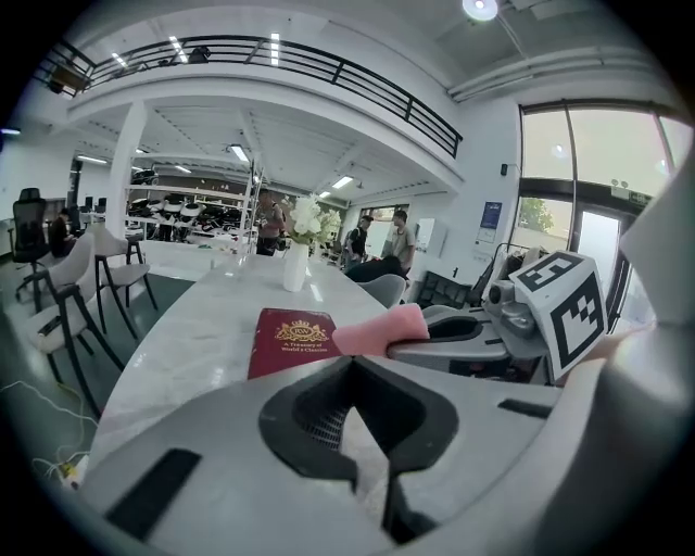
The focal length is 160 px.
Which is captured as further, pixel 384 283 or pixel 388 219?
pixel 388 219

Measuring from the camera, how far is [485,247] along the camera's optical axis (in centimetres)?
213.5

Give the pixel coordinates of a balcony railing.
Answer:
[326, 65]

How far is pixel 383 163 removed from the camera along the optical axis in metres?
2.996

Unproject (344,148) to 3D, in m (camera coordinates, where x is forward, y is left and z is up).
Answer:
(2.714, 0.068, 2.484)

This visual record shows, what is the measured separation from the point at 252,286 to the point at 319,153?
3778mm

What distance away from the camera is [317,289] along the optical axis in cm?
66.1

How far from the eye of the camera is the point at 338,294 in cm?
66.2

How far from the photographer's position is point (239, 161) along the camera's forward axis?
5.221 feet

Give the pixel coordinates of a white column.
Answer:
(128, 162)

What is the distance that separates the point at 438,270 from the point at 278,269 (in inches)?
117.92

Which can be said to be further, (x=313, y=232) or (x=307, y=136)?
(x=307, y=136)

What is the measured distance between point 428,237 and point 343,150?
2.398 meters

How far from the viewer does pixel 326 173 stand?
162.16 inches

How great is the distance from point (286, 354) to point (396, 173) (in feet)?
13.360

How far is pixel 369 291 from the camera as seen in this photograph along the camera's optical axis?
3.828 feet

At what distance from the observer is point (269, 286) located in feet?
1.852

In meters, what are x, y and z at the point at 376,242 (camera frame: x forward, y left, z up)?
(4.625, -0.803, 0.962)

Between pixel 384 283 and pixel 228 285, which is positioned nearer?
pixel 228 285
